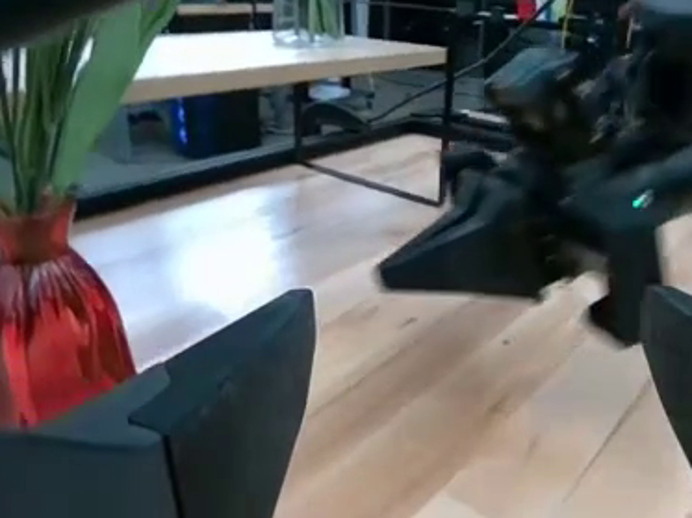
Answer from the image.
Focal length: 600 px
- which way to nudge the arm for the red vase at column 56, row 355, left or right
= left
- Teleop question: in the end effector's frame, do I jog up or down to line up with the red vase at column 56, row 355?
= down
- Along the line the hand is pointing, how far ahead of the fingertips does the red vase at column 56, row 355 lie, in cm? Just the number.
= 11.5
